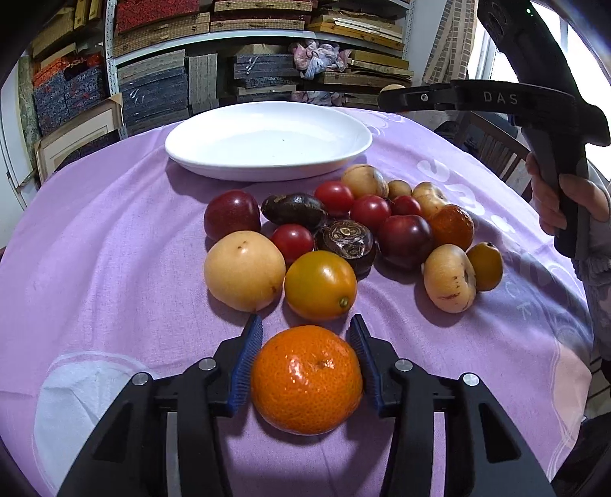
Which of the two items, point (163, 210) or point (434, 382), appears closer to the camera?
point (434, 382)

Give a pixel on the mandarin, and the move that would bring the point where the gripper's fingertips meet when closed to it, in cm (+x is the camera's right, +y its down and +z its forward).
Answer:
[306, 379], offset (0.0, 0.7, -5.6)

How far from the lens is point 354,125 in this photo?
0.29m

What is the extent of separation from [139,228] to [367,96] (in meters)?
1.61

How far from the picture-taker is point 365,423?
0.309 ft

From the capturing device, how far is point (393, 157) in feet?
0.96

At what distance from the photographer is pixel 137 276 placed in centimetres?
13.5

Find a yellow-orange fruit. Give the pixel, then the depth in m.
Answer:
(320,285), 0.109 m

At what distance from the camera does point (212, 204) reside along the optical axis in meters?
0.14

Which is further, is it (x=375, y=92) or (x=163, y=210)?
(x=375, y=92)

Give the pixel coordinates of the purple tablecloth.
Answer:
[96,268]

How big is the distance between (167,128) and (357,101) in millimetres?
1332

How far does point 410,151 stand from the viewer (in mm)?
299

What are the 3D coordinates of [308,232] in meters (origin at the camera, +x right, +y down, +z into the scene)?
(0.001, -0.017, 0.148)

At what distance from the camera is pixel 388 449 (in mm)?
84

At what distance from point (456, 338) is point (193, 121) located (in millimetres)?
389

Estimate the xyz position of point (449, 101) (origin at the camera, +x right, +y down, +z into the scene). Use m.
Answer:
(0.089, -0.099, 0.101)

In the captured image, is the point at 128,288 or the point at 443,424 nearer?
the point at 443,424

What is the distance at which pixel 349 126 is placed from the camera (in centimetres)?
29.6

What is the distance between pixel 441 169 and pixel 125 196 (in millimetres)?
406
